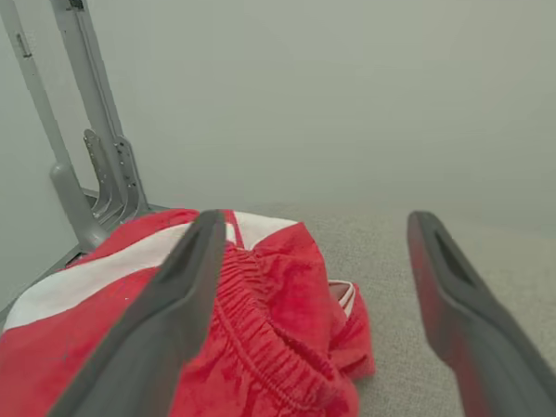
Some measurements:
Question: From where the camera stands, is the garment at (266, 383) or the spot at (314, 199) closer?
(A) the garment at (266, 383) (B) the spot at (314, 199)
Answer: (A)

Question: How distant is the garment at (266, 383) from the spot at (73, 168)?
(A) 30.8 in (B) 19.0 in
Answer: (A)

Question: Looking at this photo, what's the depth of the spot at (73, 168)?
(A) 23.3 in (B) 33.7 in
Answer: (B)

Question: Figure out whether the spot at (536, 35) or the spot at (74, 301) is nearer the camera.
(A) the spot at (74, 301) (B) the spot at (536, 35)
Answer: (A)

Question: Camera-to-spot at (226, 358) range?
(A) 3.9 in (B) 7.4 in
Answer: (B)

